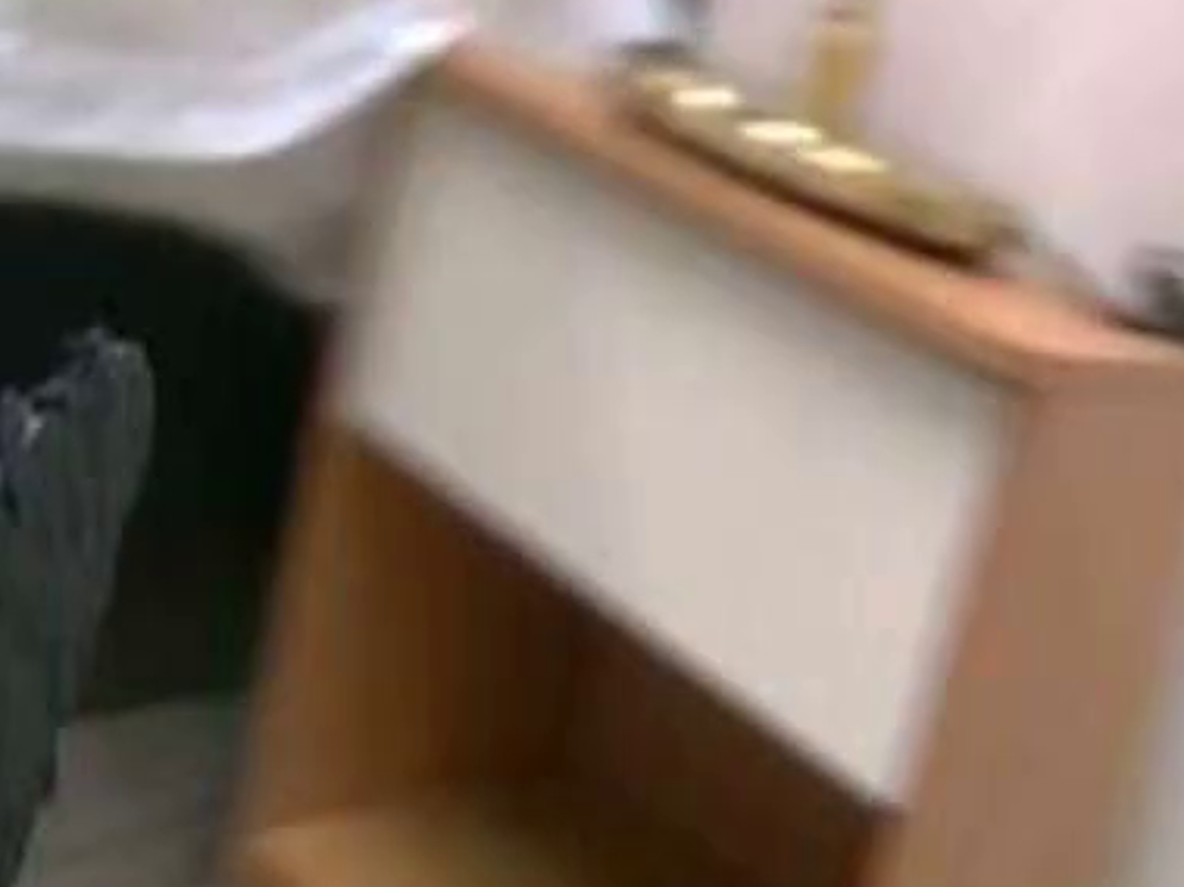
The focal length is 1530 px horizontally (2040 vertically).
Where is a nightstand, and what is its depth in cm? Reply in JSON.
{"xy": [735, 563], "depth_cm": 68.8}
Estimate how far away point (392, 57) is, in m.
0.773
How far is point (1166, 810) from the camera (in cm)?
97.7
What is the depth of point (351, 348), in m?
0.843
